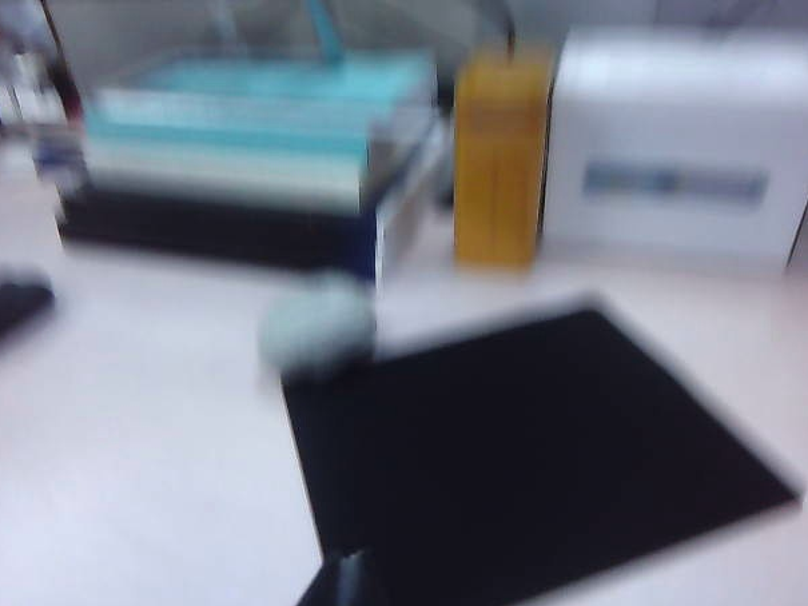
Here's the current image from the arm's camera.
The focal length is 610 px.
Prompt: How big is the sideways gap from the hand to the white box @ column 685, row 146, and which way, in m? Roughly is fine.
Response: Right: 0.19 metres.

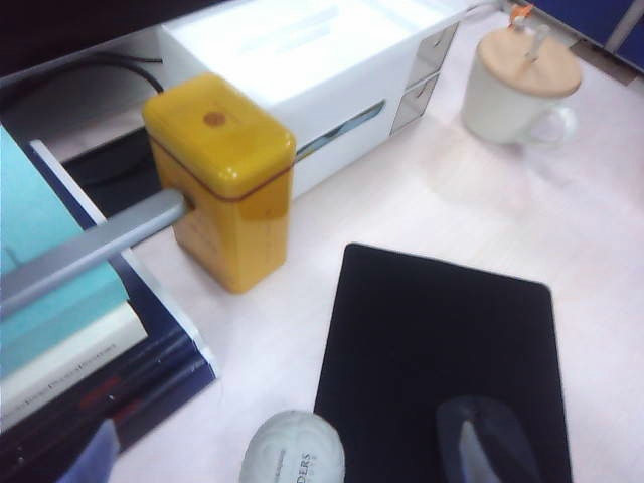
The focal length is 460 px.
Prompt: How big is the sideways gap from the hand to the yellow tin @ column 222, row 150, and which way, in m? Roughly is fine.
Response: Left: 0.05 metres.

